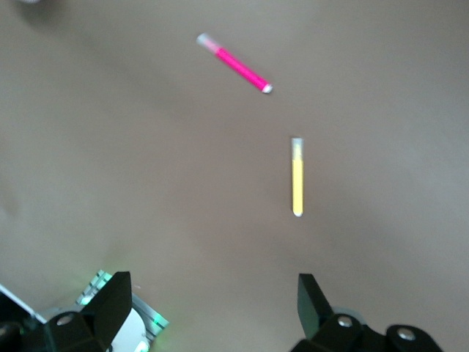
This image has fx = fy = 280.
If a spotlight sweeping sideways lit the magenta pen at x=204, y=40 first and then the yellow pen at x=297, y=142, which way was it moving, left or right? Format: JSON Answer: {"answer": "right"}
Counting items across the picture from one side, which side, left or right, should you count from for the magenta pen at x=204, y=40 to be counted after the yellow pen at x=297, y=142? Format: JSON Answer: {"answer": "right"}
